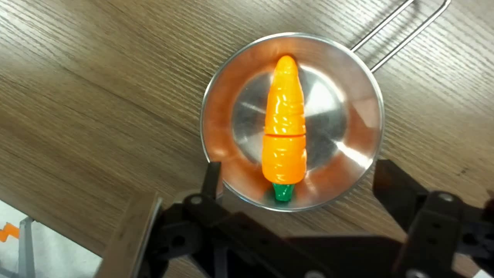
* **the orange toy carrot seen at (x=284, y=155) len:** 107 mm
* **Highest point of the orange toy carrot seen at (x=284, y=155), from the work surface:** 39 mm
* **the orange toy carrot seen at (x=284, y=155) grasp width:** 29 mm
